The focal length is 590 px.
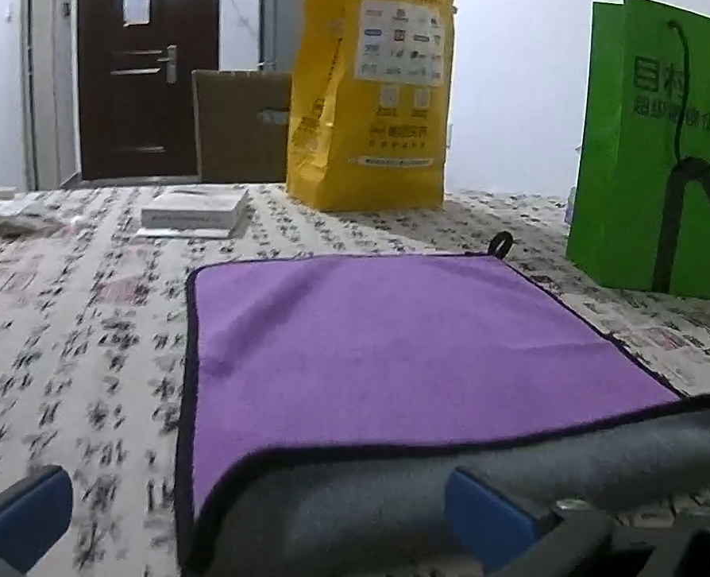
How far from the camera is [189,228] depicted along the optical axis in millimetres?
576

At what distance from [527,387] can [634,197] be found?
0.276 metres

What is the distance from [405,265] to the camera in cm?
50.7

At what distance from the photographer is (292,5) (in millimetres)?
2971

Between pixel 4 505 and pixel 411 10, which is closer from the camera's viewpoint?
pixel 4 505

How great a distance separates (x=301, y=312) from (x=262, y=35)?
3.085 metres

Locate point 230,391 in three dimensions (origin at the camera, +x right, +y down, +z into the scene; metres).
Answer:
(-0.062, 0.051, 0.289)

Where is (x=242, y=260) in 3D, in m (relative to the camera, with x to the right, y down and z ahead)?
(-0.096, -0.025, 0.504)

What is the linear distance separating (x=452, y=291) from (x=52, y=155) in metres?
4.140

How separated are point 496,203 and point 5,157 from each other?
2959 millimetres

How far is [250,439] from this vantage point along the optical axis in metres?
0.254

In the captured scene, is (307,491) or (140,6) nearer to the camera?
(307,491)

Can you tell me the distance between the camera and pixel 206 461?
235mm

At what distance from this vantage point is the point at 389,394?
0.302 meters

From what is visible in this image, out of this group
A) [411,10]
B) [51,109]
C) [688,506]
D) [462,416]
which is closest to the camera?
[688,506]

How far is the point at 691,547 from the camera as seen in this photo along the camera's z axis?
7.8cm

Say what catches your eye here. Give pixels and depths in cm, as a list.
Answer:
- green bag (669, 152): 48.2 cm
- purple towel (391, 343): 36.0 cm

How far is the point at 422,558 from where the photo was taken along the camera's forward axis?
0.200 metres
